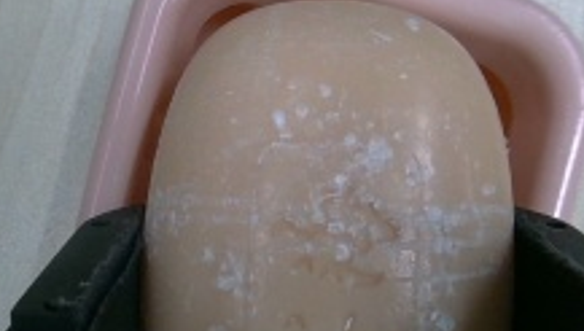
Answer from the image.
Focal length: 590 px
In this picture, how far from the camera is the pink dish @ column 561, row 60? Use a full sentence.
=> From the lens, the pink dish @ column 561, row 60 is about 10.4 cm away.
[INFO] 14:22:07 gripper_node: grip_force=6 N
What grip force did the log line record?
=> The log line recorded a grip force of 6 N.
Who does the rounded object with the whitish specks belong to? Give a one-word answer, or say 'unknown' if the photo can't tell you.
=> Unknown
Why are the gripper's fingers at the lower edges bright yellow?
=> The gripper's fingers aren't yellow; they are black.
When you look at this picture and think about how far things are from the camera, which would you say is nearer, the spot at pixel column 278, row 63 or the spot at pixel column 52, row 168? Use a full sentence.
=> Weighing the spot at pixel column 278, row 63 against the spot at pixel column 52, row 168 for camera distance, the nearer is the spot at pixel column 278, row 63.
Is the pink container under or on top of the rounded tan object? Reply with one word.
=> Under
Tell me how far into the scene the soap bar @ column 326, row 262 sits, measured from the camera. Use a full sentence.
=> The range from the camera to the soap bar @ column 326, row 262 is 7.4 cm.
